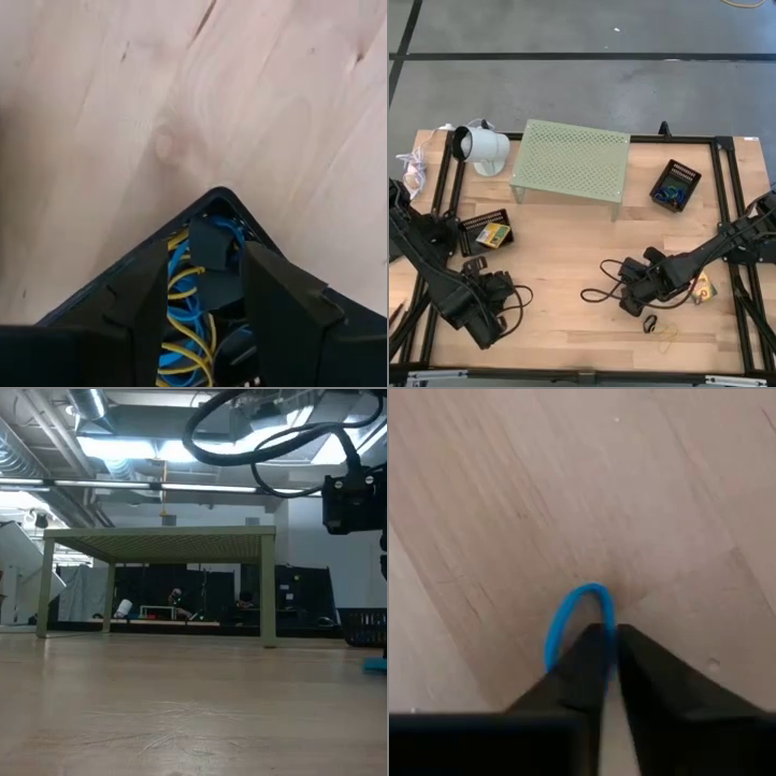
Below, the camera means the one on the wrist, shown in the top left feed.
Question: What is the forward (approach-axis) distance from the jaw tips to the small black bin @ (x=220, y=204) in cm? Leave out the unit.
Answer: 5.3

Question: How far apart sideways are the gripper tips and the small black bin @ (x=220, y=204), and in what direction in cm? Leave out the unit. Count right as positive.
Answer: 1.3

